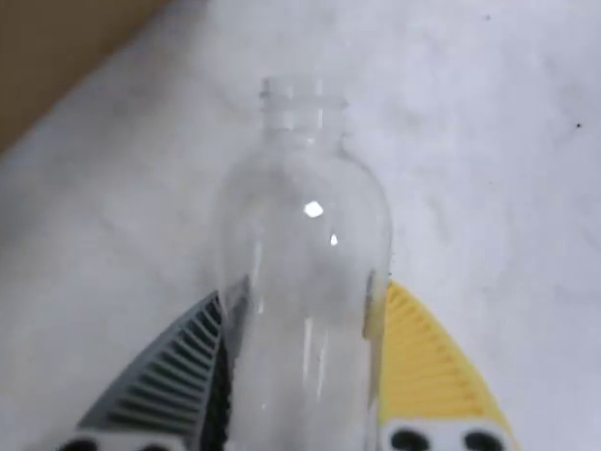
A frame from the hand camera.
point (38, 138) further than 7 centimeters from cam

Yes.

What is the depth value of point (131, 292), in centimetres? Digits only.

12.5

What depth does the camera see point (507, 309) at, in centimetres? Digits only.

14.0

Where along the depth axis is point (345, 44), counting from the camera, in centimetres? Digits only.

13.2

